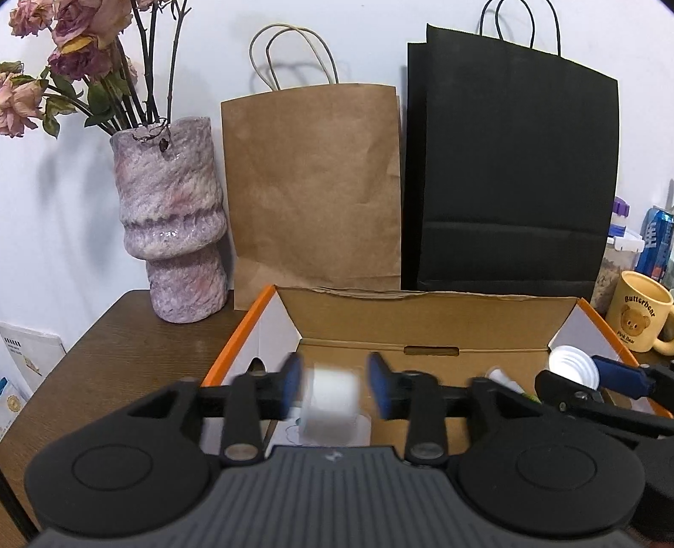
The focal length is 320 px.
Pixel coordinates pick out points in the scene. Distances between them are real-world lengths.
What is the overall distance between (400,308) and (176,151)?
27.7cm

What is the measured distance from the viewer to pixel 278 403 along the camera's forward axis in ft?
0.30

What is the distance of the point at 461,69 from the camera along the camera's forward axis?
0.785 ft

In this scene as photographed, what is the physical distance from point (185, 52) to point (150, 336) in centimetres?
38.0

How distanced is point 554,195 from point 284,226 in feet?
1.01

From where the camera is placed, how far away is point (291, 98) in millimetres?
308

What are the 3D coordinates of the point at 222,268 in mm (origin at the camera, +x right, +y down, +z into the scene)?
(-151, -7, 399)

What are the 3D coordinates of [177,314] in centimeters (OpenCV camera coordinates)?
(-19.7, 4.9, 35.5)

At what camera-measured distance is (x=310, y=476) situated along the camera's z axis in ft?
0.17

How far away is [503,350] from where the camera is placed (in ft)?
0.99

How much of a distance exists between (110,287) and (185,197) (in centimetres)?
33.1

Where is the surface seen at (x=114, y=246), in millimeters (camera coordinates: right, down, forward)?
(-378, -48, 444)

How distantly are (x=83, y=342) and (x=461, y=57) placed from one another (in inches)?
21.61

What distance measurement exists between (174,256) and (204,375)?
0.432ft

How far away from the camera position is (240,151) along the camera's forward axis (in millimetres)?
342

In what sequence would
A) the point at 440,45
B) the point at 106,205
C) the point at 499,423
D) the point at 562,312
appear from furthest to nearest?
the point at 106,205, the point at 562,312, the point at 440,45, the point at 499,423

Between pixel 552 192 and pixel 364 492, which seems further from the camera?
pixel 552 192

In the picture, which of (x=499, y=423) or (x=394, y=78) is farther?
(x=394, y=78)

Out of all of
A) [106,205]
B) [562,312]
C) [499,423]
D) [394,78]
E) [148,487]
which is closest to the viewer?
[148,487]

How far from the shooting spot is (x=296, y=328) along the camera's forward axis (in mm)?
323

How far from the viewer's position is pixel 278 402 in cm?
9.1

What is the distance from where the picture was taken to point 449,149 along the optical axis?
0.27 m

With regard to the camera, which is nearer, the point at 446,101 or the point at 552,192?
the point at 446,101
